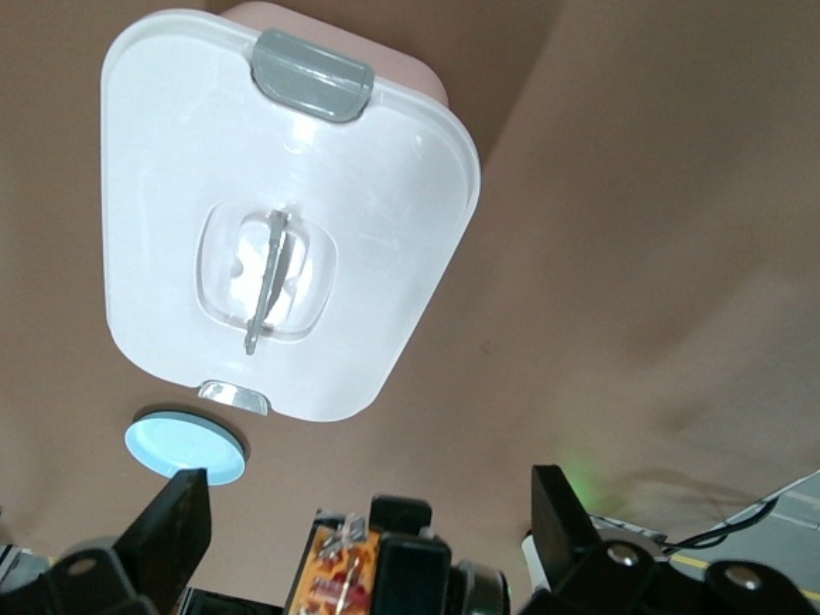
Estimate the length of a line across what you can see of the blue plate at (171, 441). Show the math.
True size ≈ 18.4 cm
Opposite edges: (126, 436), (243, 456)
Size in the image = √((243 - 126)² + (456 - 436)²) = 119 px
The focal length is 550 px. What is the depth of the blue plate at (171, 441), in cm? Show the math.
Distance = focal length × true size / size in the image = 550 × 18.4 / 119 = 85.0 cm
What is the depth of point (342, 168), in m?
0.337
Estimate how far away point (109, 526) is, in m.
1.101
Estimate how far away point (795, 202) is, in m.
0.492
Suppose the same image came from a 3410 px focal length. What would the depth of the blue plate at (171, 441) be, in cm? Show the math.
Distance = focal length × true size / size in the image = 3410 × 18.4 / 119 = 527.3 cm
